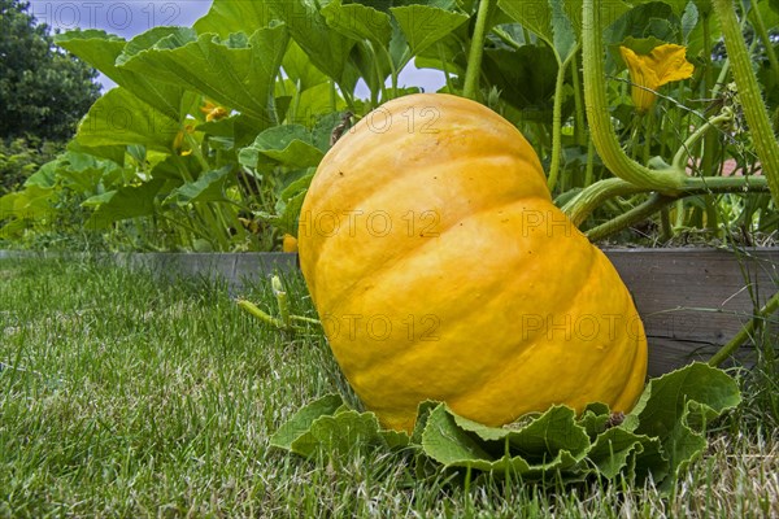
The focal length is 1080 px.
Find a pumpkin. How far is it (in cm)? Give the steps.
Pixel: (461, 273)
Edge pixels: (331, 148), (627, 410)
Apparent span = sqrt((627 - 331)^2 + (410 - 148)^2) = 395 px
Real span: about 47.0 cm
Depth = focal length * real span / apparent span = 1080 * 47.0 / 395 = 128.5 cm
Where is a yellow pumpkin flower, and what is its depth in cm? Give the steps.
Pixel: (655, 72)
Edge pixels: (631, 88), (686, 48)
Apparent span = sqrt((686 - 631)^2 + (88 - 48)^2) = 68 px
Real span: about 9.1 cm
Depth = focal length * real span / apparent span = 1080 * 9.1 / 68 = 144.5 cm
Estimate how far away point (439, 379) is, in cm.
125.2
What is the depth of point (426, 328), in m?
1.25
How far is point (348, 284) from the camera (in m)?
1.30
